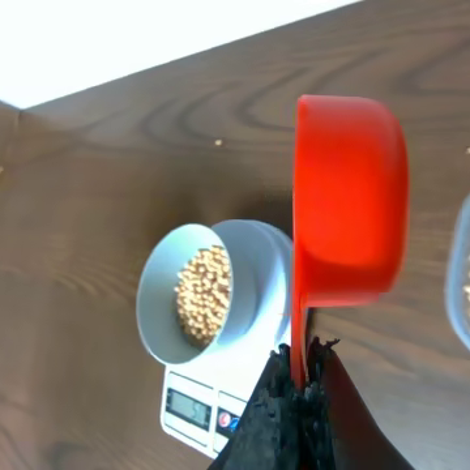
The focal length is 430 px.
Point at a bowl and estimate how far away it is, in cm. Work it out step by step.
Pixel: (166, 341)
Edges: (177, 229), (208, 352)
Apparent size = sqrt((208 - 177)^2 + (352 - 229)^2) = 127 px
Actual size: about 11.3 cm
Depth = focal length * actual size / apparent size = 430 * 11.3 / 127 = 38.3 cm
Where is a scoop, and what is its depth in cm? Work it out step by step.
Pixel: (351, 157)
Edges: (293, 241), (404, 243)
Apparent size = sqrt((404 - 293)^2 + (243 - 241)^2) = 111 px
Actual size: about 2.9 cm
Depth = focal length * actual size / apparent size = 430 * 2.9 / 111 = 11.2 cm
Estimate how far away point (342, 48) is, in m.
0.428
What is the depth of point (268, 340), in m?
0.354
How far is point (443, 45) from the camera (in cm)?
36.3
